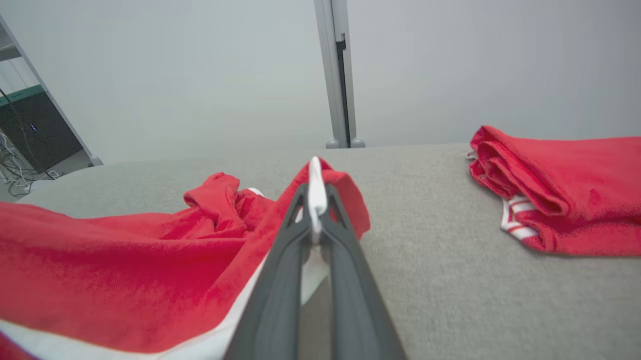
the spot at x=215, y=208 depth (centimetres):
19.9
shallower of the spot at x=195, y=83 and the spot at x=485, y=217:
spot at x=485, y=217
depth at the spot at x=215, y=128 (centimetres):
76.1
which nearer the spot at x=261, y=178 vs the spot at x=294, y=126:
spot at x=261, y=178
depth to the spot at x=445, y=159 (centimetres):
32.4
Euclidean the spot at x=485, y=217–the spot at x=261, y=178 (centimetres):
26.5
